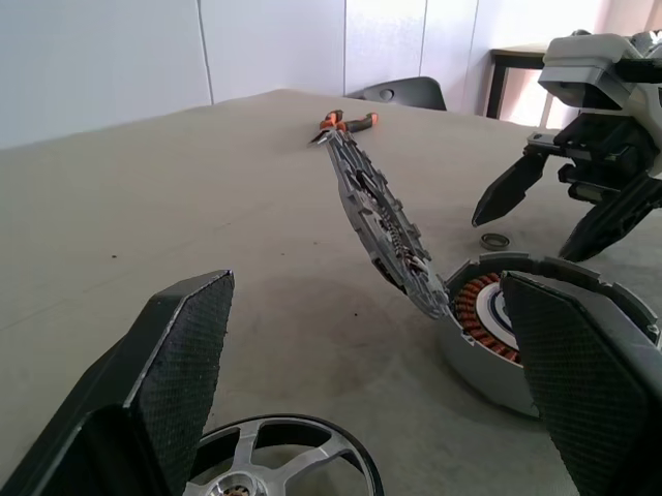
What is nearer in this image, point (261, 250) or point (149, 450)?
point (149, 450)

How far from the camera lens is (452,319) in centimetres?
18.2

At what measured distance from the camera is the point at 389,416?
6.97 inches

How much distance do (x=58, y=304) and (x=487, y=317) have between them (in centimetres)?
25.2

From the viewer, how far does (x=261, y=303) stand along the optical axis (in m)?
0.248

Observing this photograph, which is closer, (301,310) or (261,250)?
(301,310)

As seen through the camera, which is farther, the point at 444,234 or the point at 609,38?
the point at 444,234

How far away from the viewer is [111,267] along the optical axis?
287 millimetres

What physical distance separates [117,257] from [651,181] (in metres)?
0.360

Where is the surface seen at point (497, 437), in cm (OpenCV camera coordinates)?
(7.0, 7.8, 16.6)

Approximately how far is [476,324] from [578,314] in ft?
0.403

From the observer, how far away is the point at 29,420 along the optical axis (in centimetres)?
18.1

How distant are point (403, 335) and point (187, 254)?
6.68 inches

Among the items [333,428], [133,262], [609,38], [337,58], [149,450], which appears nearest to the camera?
[149,450]

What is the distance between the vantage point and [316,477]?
15.2 cm

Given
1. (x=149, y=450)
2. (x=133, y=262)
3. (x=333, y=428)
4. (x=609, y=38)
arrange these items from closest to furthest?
(x=149, y=450)
(x=333, y=428)
(x=609, y=38)
(x=133, y=262)

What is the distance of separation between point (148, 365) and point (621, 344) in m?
0.075

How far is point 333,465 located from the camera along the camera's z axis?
0.157 metres

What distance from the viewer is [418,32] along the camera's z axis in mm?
1136

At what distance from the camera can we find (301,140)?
55.0 centimetres

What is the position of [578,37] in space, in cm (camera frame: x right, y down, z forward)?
(15.1, -12.7, 23.7)

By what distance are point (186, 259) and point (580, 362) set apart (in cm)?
26.7

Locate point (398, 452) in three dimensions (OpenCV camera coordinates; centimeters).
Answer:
(2.9, 8.2, 16.1)
